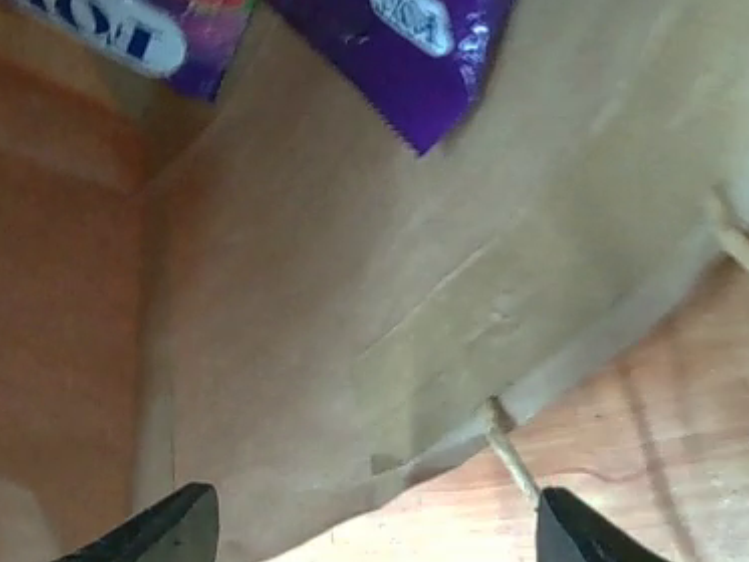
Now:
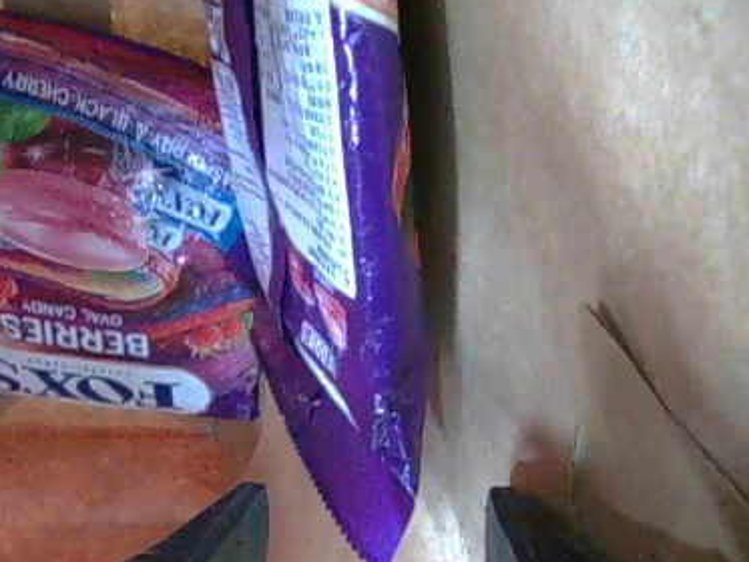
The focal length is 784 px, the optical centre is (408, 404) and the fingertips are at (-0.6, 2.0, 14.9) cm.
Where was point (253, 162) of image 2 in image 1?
out of view
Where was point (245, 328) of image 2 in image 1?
[247, 0]
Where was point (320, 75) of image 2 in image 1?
out of view
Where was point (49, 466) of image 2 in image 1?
out of view
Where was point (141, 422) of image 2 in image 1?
[72, 77]
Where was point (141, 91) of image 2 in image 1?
out of view
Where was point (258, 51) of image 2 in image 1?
out of view
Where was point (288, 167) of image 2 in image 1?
out of view
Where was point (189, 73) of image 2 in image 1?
out of view
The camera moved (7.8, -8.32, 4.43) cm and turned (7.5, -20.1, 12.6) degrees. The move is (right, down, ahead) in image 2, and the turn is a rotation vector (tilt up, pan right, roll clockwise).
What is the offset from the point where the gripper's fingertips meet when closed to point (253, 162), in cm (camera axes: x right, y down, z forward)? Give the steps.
Same point in image 1: out of view, so can't triangulate
Depth by eye ≈ 19.3 cm
Right of the camera = (x − centre x) × depth / focal length = (253 − 408) × 19.3 / 784 = -3.8 cm
Down from the camera = (y − centre y) × depth / focal length = (162 − 404) × 19.3 / 784 = -6.0 cm
Offset = (right, down, depth) − fingertips = (-3.8, -6.0, 19.3) − (-0.6, 2.0, 14.9) = (-3.2, -8.0, 4.4) cm
Between the fingers? no
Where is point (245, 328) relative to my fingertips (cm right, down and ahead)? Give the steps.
Same point in image 1: (247, 0)
Lens distortion: small
Corrected for the turn = (247, 0) rotated by (-7.5, 20.1, -12.6) degrees = (457, 142)
Shift in x = 457 − 245 = 212 px
Pixels from centre = 457 − 408 = 49 px
Depth = (focal length × move right − pixels from centre × move ahead) / shift = (784 × 7.8 − 49 × 4.43) / 212 = (6115.2 − 217.07) / 212 = 5898.13 / 212 = 27.8 cm
Right of the camera = (x − centre x) × depth / focal length = (245 − 408) × 27.8 / 784 = -5.8 cm
Down from the camera = (y − centre y) × depth / focal length = (328 − 404) × 27.8 / 784 = -2.7 cm
Offset = (right, down, depth) − fingertips = (-5.8, -2.7, 27.8) − (-0.6, 2.0, 14.9) = (-5.2, -4.7, 12.9) cm
Between the fingers? no
